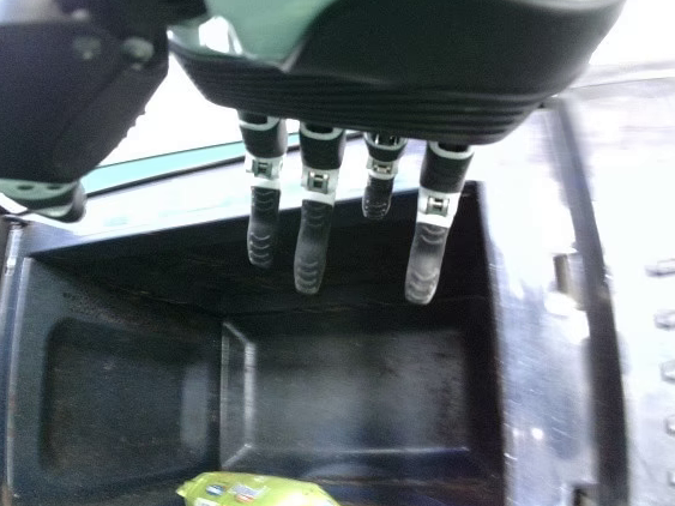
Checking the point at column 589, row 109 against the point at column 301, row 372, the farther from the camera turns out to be the point at column 301, row 372.
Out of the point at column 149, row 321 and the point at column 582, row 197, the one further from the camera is the point at column 149, row 321.
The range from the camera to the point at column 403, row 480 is 16.6 inches.
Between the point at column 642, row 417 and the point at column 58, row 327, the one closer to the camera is the point at column 642, row 417.
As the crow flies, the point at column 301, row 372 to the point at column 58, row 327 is 11.7 inches.
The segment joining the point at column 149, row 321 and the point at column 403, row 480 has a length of 11.8 inches.
